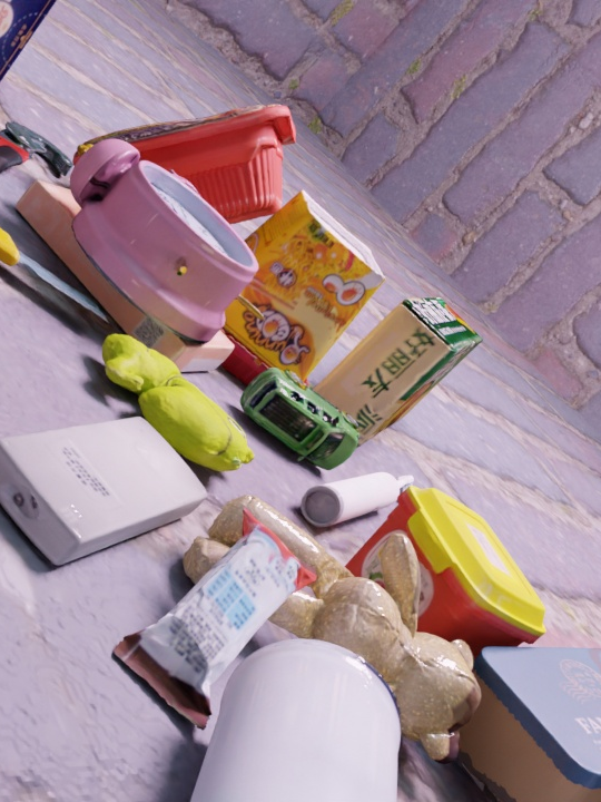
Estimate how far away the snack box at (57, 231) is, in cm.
69.1
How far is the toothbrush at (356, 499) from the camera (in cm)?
72.1
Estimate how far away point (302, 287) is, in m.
0.706
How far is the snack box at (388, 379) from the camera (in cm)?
92.0
